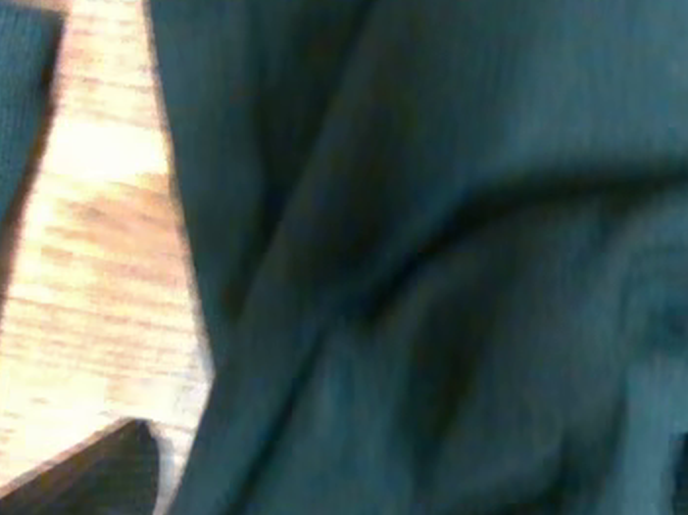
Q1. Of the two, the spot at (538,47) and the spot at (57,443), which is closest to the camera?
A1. The spot at (538,47).

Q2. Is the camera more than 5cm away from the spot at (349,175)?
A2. Yes.

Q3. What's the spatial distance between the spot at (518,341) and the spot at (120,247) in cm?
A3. 7.9cm.

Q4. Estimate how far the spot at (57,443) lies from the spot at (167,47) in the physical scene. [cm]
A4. 8.7cm.

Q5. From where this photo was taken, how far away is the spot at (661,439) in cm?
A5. 12.6cm.

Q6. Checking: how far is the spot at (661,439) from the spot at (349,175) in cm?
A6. 8.4cm.

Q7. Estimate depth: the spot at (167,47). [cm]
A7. 11.2cm.

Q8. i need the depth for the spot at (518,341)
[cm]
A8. 12.6cm.

